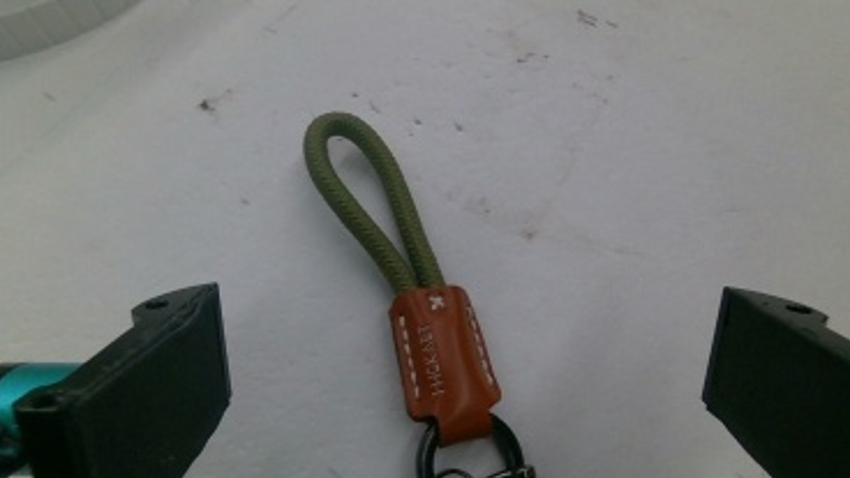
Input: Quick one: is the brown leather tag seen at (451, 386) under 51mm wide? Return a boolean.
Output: True
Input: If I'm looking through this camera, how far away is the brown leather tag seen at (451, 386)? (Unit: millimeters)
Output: About 123mm
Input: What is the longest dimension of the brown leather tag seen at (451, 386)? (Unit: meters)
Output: About 0.039m
